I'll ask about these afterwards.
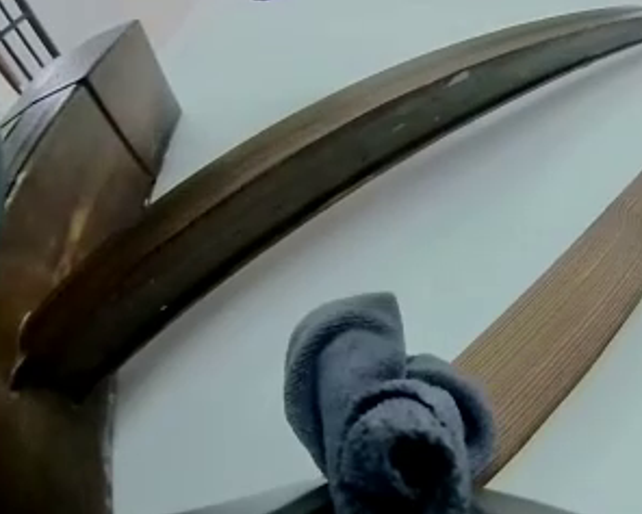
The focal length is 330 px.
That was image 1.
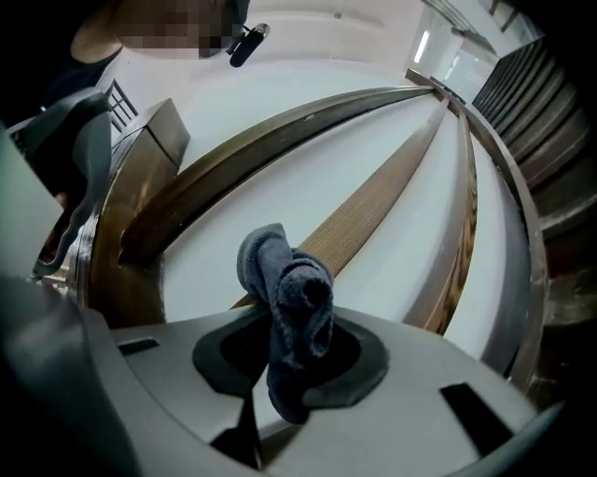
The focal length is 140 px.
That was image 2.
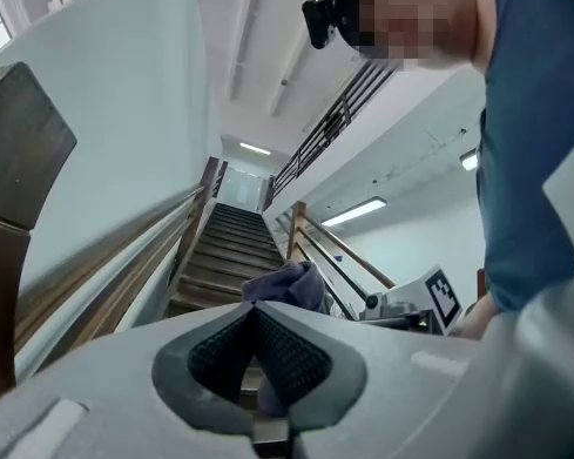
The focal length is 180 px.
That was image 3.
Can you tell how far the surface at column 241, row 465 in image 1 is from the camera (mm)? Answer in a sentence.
The surface at column 241, row 465 in image 1 sits 193 mm from the camera.

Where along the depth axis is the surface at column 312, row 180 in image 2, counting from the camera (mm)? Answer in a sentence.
From the look of it, the surface at column 312, row 180 in image 2 is 250 mm from the camera.

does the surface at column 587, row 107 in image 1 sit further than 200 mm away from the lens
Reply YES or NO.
YES.

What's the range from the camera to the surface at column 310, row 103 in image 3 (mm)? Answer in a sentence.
From where the picture was taken, the surface at column 310, row 103 in image 3 is about 4693 mm away.

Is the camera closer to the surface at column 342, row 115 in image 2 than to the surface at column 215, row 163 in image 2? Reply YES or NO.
NO.

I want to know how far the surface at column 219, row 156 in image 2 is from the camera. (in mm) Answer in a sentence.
The surface at column 219, row 156 in image 2 sits 168 mm from the camera.

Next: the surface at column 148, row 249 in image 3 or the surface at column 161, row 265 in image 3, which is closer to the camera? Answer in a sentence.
From the camera's viewpoint, the closer of the surface at column 148, row 249 in image 3 and the surface at column 161, row 265 in image 3 is the surface at column 148, row 249 in image 3.

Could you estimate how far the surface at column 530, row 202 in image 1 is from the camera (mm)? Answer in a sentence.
The surface at column 530, row 202 in image 1 sits 245 mm from the camera.

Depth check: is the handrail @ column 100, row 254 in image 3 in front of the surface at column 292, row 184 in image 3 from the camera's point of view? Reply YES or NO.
YES.

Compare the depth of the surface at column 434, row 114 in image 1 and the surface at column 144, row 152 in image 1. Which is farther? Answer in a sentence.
Comparing how far the surface at column 434, row 114 in image 1 and the surface at column 144, row 152 in image 1 are from the camera, the farther is the surface at column 144, row 152 in image 1.

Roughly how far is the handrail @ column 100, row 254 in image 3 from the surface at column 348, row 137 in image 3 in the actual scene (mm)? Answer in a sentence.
Measured point to point, the handrail @ column 100, row 254 in image 3 and the surface at column 348, row 137 in image 3 are 2058 mm apart.

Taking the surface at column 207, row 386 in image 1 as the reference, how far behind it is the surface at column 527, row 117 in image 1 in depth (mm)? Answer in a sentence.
From the camera, the surface at column 527, row 117 in image 1 is more distant than the surface at column 207, row 386 in image 1 by 75 mm.

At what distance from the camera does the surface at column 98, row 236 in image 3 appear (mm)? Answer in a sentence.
The camera sees the surface at column 98, row 236 in image 3 at a depth of 374 mm.

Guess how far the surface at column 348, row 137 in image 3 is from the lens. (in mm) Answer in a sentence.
The surface at column 348, row 137 in image 3 appears at a camera distance of 1692 mm.

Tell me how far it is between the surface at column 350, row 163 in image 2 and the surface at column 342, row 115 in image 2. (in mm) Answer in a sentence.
Measured in 3D, the distance from the surface at column 350, row 163 in image 2 to the surface at column 342, row 115 in image 2 is 134 mm.

